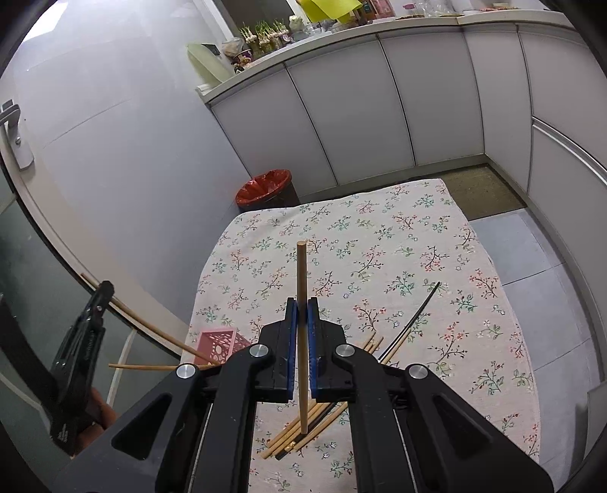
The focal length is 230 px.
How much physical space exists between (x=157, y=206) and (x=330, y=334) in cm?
69.4

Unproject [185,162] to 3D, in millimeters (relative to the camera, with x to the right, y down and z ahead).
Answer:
(-428, -309, 729)

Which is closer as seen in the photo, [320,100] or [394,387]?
[394,387]

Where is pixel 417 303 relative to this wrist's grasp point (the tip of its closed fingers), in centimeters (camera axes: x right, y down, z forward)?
(17.3, 4.9, 19.4)

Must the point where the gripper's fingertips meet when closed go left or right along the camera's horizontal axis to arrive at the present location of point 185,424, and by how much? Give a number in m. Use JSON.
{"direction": "left", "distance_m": 0.037}

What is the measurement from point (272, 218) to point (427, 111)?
81.2 centimetres

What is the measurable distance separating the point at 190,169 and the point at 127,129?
0.30 meters

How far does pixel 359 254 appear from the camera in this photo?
44.2 centimetres

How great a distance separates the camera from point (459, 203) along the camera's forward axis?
0.82 m

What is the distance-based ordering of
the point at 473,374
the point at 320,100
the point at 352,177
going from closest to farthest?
the point at 473,374, the point at 320,100, the point at 352,177

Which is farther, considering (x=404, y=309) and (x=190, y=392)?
(x=404, y=309)

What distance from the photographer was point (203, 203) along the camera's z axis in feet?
2.60

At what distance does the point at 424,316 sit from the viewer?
0.997 ft

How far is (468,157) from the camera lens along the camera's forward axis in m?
0.88

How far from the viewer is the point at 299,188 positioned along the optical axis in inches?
45.30

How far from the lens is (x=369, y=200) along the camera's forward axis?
0.54 m

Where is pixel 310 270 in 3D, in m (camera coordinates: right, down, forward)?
(0.013, 0.045, 0.464)

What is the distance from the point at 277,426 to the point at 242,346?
0.14 meters

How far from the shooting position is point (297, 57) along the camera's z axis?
70.0 cm

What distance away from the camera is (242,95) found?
837 millimetres

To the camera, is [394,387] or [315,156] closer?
[394,387]

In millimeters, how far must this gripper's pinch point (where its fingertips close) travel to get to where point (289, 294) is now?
319

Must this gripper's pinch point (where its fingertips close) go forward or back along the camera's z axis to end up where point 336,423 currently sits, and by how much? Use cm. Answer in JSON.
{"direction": "forward", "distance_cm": 11.5}

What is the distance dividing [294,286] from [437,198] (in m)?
0.36

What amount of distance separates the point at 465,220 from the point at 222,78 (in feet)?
3.92

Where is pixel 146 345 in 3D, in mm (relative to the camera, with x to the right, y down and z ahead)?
(-321, 199, 367)

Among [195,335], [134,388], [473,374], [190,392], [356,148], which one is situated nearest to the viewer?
[190,392]
